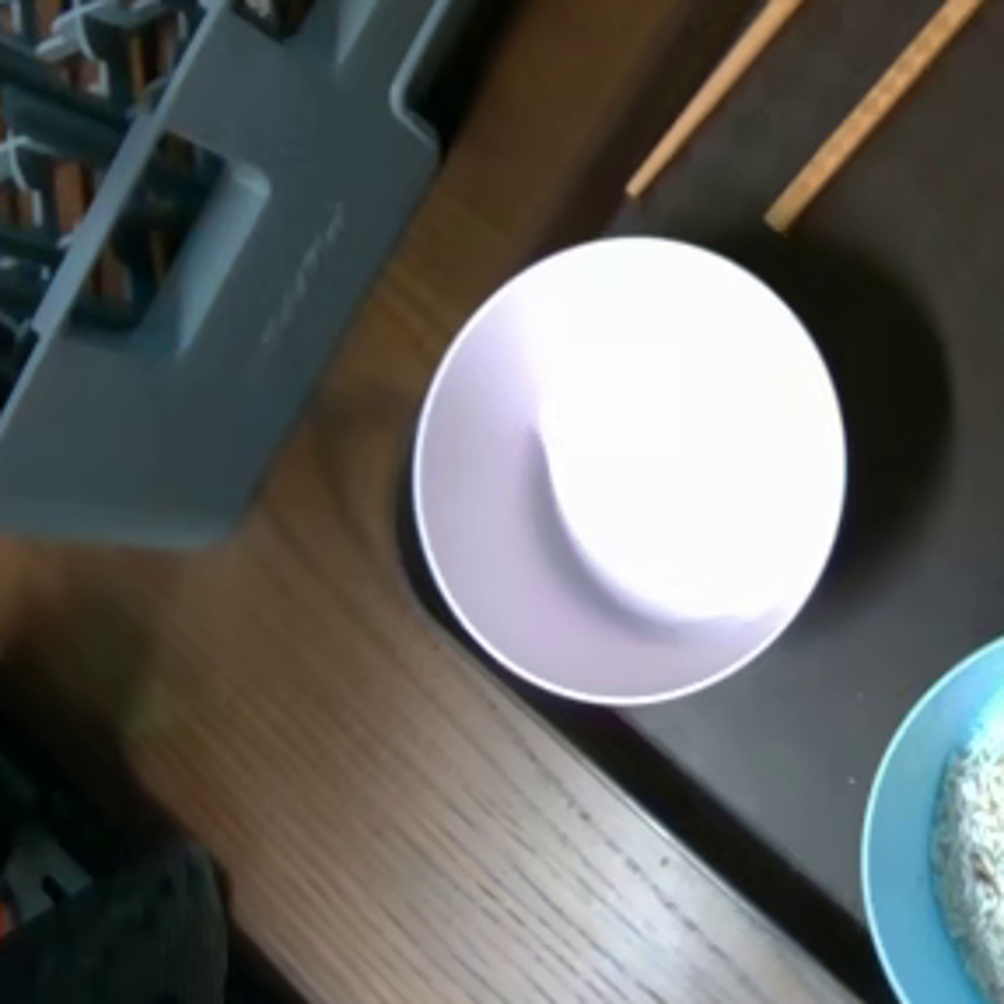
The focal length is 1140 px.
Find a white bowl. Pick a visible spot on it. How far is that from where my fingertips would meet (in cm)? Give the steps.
Where the fingertips would meet: pixel (662, 936), depth ≈ 9.5 cm
White bowl: pixel (631, 435), depth ≈ 33.8 cm
Ahead = object depth − fingertip depth = 33.8 − 9.5 = 24.3 cm
Right of the fingertips ≈ -1.0 cm
Down from the fingertips ≈ -6.0 cm
Distance = √(ahead² + right² + down²) = √(24.3² + (-1.0)² + (-6.0)²) = 25.0 cm
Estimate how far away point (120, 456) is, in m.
0.34
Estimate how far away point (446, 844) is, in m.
0.36
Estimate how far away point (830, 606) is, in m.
0.32
